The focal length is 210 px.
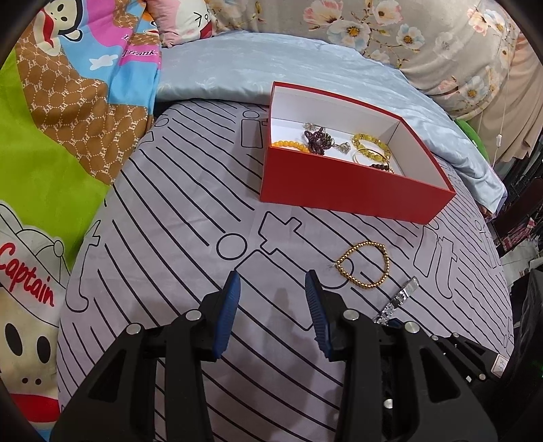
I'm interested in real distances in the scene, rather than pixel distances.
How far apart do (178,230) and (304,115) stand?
0.842 ft

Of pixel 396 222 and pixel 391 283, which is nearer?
pixel 391 283

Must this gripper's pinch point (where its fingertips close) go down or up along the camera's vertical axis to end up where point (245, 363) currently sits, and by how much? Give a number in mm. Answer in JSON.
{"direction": "down", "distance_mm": 67}

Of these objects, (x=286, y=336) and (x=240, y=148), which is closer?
(x=286, y=336)

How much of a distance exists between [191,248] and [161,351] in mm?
109

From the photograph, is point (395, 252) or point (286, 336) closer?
point (286, 336)

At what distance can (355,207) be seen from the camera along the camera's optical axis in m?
0.21

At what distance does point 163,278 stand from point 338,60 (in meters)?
0.93

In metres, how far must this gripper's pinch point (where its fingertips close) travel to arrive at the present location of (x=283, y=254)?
0.05

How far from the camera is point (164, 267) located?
0.15 meters

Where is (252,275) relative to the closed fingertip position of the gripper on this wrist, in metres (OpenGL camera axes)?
(-0.015, -0.009, -0.032)

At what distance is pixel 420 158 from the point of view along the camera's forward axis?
0.24m

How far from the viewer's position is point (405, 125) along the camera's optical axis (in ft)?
0.89

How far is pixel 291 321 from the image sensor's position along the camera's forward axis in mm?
146

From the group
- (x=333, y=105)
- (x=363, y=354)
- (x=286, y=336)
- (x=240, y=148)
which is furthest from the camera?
(x=333, y=105)

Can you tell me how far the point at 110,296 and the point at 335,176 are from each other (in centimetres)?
21.8

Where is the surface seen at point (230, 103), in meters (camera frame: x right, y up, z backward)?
(-0.071, 0.203, -0.317)

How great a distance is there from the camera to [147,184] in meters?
0.19

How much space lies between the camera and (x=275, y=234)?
18.8cm

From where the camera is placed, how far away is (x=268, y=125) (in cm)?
17.8

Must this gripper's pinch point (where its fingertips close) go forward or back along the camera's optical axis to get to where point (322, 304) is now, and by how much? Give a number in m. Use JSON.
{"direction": "back", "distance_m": 0.042}

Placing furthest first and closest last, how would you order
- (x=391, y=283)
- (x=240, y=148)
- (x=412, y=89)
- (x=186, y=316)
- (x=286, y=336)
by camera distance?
(x=412, y=89) > (x=240, y=148) > (x=391, y=283) > (x=286, y=336) > (x=186, y=316)

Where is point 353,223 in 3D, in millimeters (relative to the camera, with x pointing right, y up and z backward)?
(85, -3, -208)

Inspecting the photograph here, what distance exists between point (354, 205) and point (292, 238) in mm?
76

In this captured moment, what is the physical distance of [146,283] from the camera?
14.1 cm

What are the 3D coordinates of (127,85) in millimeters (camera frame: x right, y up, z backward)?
(-257, 241, -245)

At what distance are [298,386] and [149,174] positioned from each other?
0.25 meters
